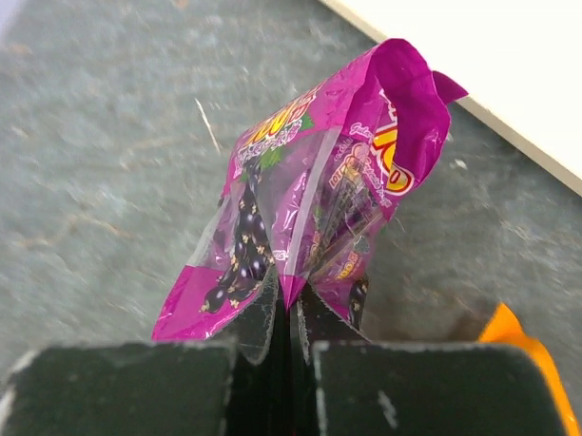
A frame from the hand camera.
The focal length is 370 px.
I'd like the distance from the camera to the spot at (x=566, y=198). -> Its depth is about 10.1 inches.
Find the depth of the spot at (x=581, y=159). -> It's 7.9 inches away.
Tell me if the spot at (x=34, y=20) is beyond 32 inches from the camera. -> No
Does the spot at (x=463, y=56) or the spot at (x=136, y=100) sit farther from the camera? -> I think the spot at (x=136, y=100).
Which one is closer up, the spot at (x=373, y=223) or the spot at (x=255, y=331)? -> The spot at (x=255, y=331) sits closer.
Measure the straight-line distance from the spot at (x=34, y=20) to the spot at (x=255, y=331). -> Estimated: 23.5 inches.
